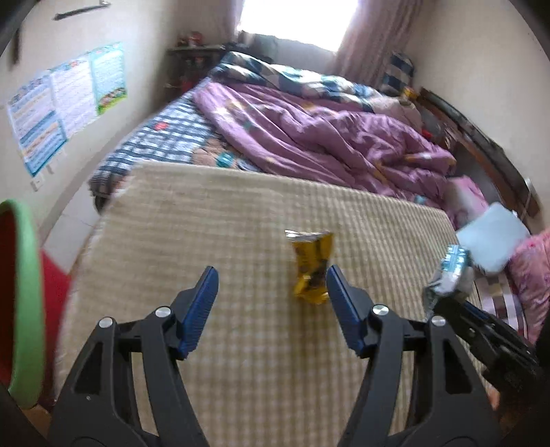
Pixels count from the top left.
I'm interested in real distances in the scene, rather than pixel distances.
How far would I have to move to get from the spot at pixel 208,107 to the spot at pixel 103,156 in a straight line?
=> 1.18 m
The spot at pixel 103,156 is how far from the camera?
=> 1.37 m
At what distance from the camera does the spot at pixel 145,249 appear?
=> 0.17 m
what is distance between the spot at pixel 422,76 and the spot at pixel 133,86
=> 3.21 m
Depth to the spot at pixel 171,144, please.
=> 0.82 m
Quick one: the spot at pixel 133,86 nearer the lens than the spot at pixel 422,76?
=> yes
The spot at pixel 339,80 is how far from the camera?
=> 1.43 m
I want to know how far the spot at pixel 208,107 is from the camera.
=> 1.05 m
